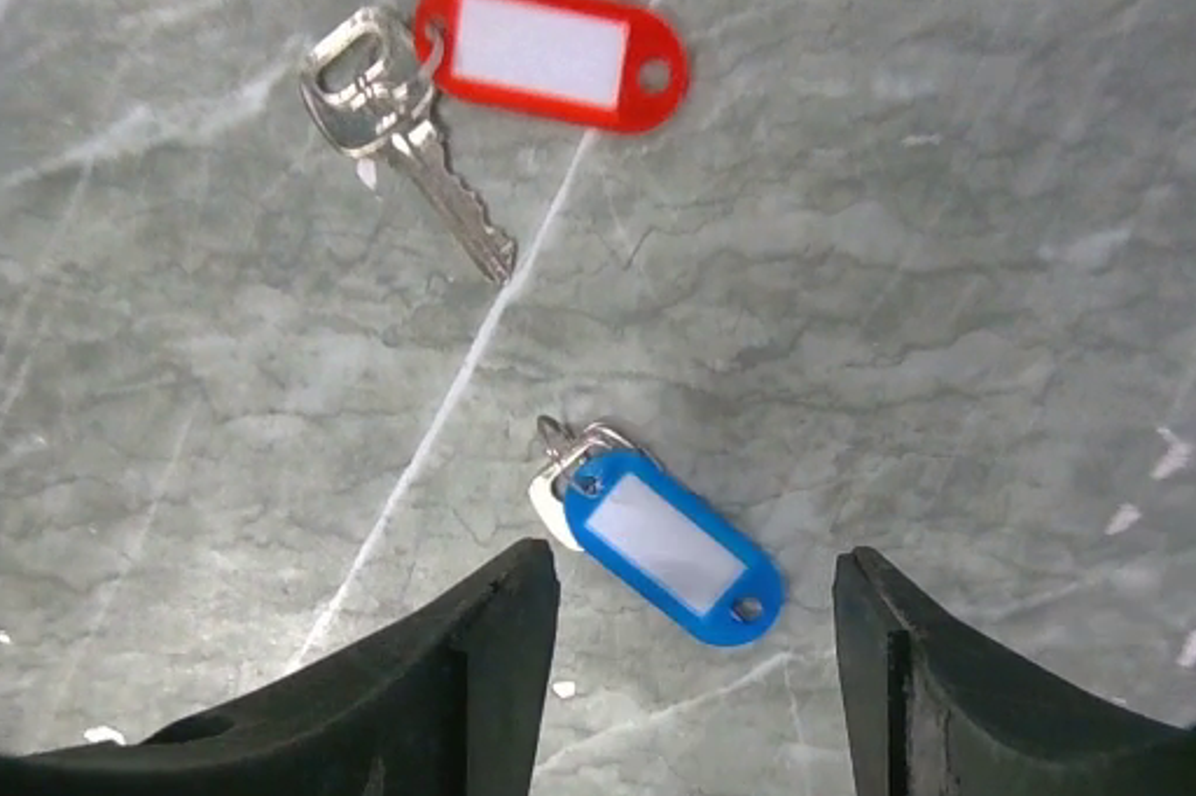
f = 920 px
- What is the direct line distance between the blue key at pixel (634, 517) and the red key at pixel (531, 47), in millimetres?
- Approx. 88 mm
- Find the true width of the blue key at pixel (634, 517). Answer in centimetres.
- Approx. 2.2 cm
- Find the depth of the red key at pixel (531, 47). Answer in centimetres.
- Approx. 16.3 cm
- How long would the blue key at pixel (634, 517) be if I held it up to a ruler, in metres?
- Approx. 0.049 m
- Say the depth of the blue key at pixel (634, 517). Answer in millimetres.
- Approx. 179 mm
